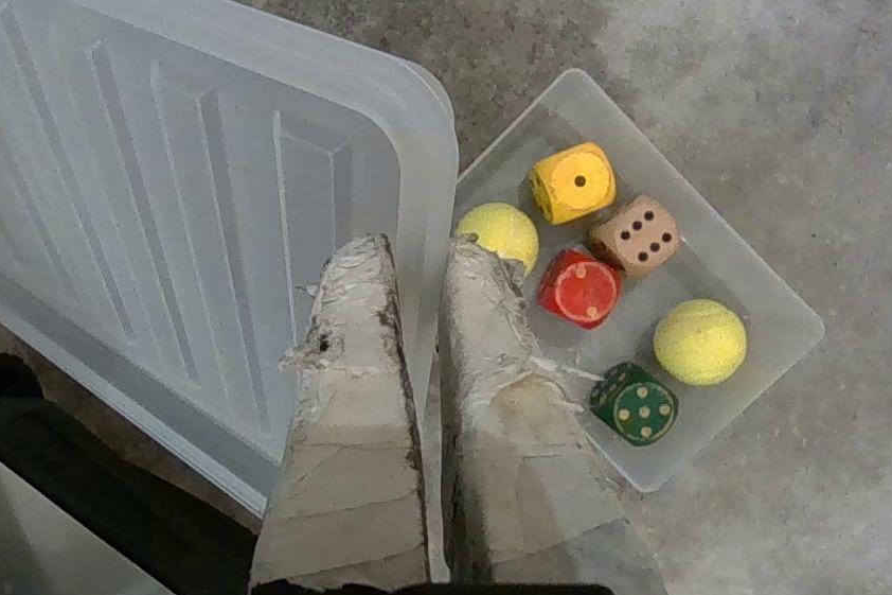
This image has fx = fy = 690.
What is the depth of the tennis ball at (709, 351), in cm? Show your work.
Physical span ~ 6.5 cm
Endpoints: (670, 311), (732, 374)
Span in the image = sqrt((732 - 670)**2 + (374 - 311)**2) = 88 px
Depth = focal length * physical span / span in the image = 690 * 6.5 / 88 = 51.0 cm
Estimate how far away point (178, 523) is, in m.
0.414
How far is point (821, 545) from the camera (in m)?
0.585
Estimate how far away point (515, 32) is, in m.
0.556
